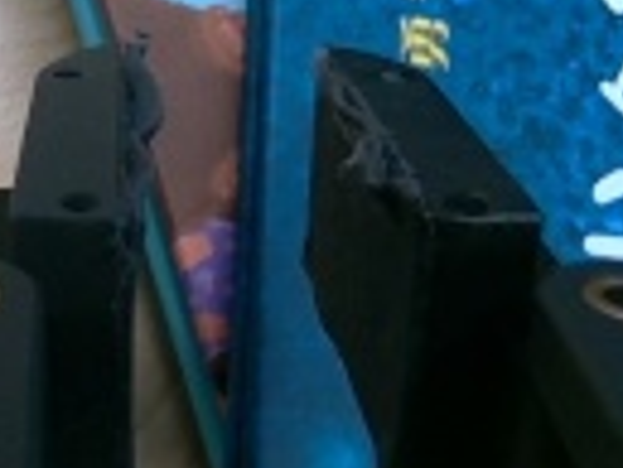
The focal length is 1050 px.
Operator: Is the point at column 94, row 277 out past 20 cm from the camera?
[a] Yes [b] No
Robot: b
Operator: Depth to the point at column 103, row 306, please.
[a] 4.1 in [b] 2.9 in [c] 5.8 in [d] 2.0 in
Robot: b
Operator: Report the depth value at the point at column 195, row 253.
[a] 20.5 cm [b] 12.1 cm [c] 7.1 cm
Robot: b
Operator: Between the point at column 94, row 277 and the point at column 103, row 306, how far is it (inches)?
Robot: 0.1 in
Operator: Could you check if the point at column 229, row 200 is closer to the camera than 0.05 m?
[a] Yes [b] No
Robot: b
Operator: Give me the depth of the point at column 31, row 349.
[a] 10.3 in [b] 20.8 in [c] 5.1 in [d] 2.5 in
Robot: d
